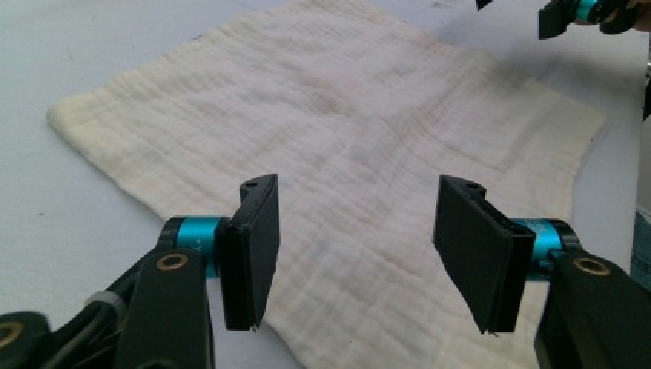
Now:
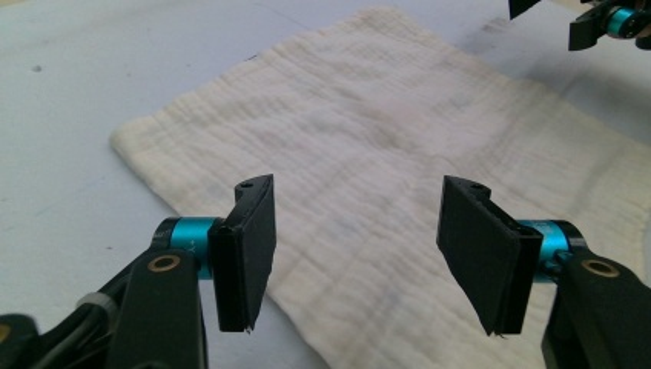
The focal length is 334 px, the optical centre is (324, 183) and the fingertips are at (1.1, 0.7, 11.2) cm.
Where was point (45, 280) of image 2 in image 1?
out of view
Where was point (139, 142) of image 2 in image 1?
[77, 116]
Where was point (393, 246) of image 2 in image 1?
[324, 198]
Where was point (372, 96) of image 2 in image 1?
[314, 67]
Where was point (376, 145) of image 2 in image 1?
[316, 111]
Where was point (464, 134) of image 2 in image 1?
[403, 97]
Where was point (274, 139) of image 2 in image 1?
[213, 109]
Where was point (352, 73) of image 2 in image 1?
[296, 47]
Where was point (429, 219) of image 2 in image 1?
[362, 172]
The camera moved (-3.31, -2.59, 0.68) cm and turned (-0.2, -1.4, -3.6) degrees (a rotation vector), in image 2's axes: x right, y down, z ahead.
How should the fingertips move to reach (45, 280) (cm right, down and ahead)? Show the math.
In image 1: out of view, so can't triangulate
Depth ≈ 14.4 cm
Right of the camera ≈ -12.2 cm
Down from the camera ≈ 4.2 cm
Offset = (right, down, depth) - fingertips = (-12.2, 4.2, 14.4) - (1.1, 0.7, 11.2) = (-13.3, 3.5, 3.2) cm
Would closing now pinch that exact spot? no
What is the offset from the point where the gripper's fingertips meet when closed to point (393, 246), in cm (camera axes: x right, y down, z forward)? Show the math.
In image 1: (324, 198)
Lens distortion: small
Corrected for the turn = (324, 198) rotated by (0.2, 1.4, 3.6) degrees = (331, 197)
Disparity in x = 331 - 393 = -62 px
Pixels from centre = 331 - 324 = 7 px
Depth = (focal length * move right - pixels from centre * move ahead) / disparity = (334 * (-3.31) - 7 * 0.68) / (-62) = (-1105.54 - 4.76) / (-62) = -1110.3 / (-62) = 17.9 cm
Right of the camera = (x - centre x) * depth / focal length = (393 - 324) * 17.9 / 334 = 3.7 cm
Down from the camera = (y - centre y) * depth / focal length = (246 - 183) * 17.9 / 334 = 3.4 cm
Offset = (right, down, depth) - fingertips = (3.7, 3.4, 17.9) - (1.1, 0.7, 11.2) = (2.6, 2.7, 6.7) cm
Would closing now pinch that exact spot? no
